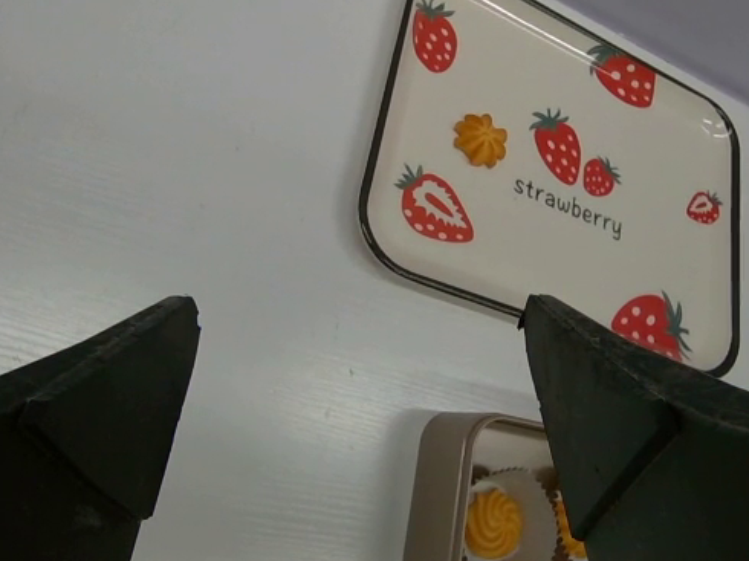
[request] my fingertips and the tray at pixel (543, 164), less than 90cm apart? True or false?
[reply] True
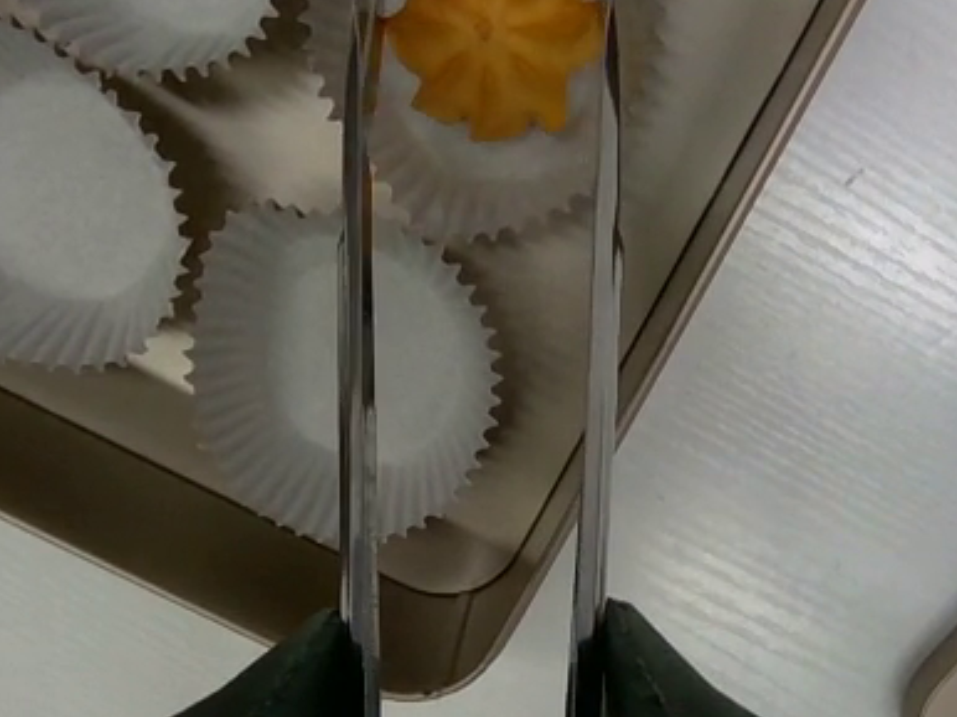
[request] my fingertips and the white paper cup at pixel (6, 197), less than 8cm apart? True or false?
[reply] False
